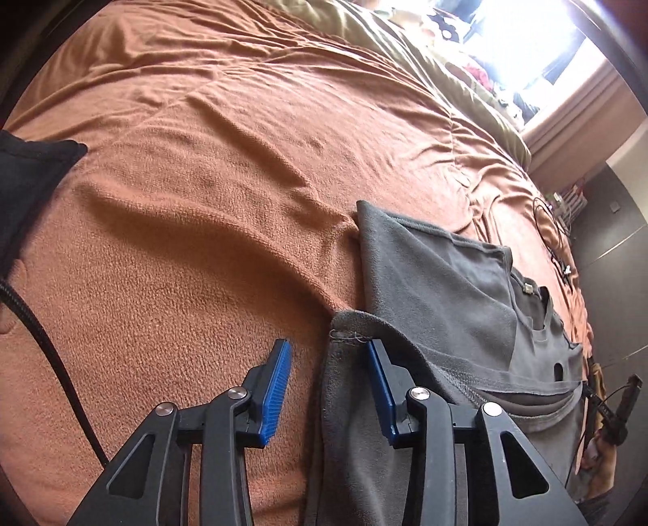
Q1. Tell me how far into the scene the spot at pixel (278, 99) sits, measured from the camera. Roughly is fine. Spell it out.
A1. twenty-three centimetres

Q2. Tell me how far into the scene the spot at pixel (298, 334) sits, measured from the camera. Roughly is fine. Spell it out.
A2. twelve centimetres

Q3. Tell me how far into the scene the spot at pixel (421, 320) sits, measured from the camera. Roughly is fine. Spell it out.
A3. fifteen centimetres

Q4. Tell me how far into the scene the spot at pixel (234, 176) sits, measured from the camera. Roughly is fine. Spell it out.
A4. fifteen centimetres

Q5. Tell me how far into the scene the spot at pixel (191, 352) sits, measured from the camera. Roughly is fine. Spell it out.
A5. ten centimetres

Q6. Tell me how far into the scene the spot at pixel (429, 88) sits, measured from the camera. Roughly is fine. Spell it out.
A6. fifty-six centimetres

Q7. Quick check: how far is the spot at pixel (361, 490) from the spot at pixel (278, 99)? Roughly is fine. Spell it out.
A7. thirty-five centimetres

